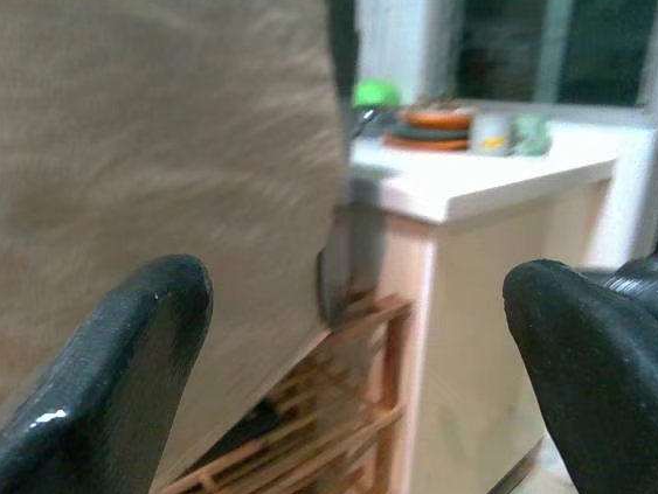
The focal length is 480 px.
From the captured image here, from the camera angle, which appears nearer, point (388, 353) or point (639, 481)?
point (639, 481)

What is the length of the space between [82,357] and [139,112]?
0.23 metres

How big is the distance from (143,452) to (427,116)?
0.91 metres

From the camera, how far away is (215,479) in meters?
0.58

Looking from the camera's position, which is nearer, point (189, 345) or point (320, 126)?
point (189, 345)

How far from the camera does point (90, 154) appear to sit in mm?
238

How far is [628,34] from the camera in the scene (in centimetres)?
92.4

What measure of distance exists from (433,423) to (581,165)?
1.715 feet

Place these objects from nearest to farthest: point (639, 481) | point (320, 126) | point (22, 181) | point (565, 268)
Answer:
point (639, 481) < point (565, 268) < point (22, 181) < point (320, 126)

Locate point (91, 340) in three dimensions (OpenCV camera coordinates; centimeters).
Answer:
(-3.3, 1.3, 6.5)

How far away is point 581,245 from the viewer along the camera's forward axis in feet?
3.13

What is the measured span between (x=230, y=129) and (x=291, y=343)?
0.22 metres

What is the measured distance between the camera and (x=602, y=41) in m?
0.95

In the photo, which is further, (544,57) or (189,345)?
(544,57)

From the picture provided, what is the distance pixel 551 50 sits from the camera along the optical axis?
1043 millimetres

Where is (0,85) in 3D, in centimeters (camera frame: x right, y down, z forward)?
(-14.3, -7.0, 20.1)

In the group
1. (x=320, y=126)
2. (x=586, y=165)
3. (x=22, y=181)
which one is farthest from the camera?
(x=586, y=165)

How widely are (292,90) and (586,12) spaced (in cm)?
89.4

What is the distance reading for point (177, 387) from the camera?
8.9 centimetres

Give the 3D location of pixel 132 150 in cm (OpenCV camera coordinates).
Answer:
(-10.9, -5.4, 26.0)

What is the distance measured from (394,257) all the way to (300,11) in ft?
1.24

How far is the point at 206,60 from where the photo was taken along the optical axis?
29.1cm

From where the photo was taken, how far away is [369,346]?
0.71 metres
